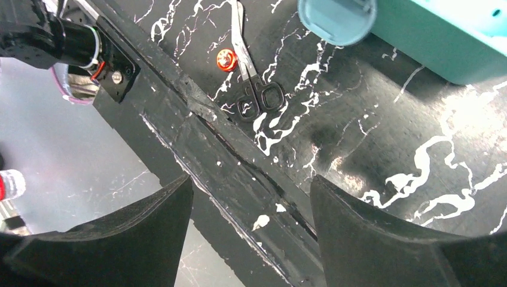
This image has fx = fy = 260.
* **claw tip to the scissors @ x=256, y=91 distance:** 6.8 in
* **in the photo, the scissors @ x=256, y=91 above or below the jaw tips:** above
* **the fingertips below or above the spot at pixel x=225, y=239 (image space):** above
